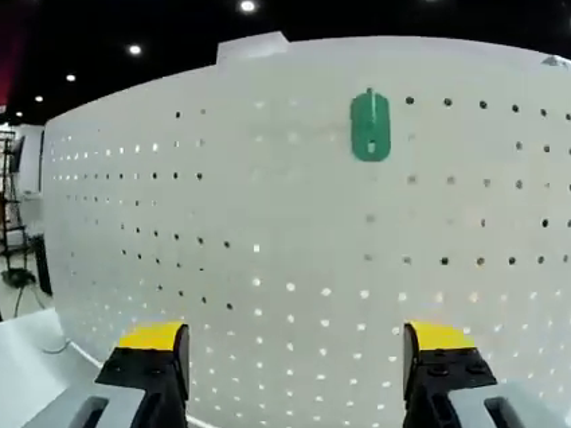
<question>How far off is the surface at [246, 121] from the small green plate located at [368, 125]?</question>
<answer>8.7 centimeters</answer>
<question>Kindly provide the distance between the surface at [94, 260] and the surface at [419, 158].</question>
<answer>34.7 centimeters</answer>
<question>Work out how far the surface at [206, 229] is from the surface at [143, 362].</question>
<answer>15.1 centimeters</answer>
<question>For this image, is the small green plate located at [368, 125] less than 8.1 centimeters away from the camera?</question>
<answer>no</answer>
